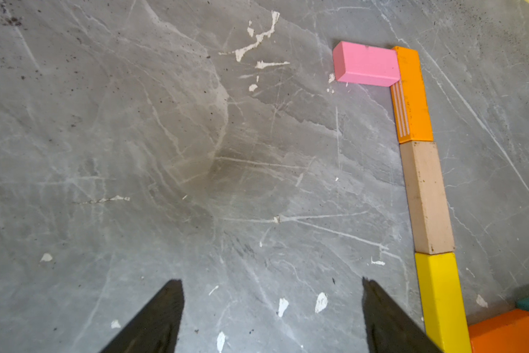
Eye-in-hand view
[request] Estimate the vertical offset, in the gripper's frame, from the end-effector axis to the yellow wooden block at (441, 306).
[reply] down by 0.093 m
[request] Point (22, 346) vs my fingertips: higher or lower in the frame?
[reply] lower
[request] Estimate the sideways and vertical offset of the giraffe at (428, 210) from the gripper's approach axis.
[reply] right by 0.134 m, down by 0.040 m
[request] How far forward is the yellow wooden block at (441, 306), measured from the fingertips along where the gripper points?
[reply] 0.055 m
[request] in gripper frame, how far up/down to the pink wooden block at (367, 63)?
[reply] up by 0.061 m
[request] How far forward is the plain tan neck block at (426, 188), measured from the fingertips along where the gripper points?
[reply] 0.109 m
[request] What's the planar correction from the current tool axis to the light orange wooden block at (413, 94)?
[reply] right by 0.134 m, up by 0.036 m
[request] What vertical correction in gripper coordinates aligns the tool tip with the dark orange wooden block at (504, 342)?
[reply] down by 0.132 m
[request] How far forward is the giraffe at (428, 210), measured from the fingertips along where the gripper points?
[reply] 0.098 m
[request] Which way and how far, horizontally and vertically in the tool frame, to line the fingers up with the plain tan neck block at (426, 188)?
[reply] right by 0.135 m, down by 0.027 m
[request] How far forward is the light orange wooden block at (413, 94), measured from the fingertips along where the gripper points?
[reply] 0.160 m
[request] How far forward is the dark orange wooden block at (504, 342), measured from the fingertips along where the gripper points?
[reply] 0.051 m
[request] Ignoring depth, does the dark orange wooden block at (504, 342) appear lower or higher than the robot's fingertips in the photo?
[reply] lower
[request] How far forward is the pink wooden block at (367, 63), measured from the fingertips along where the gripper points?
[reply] 0.160 m
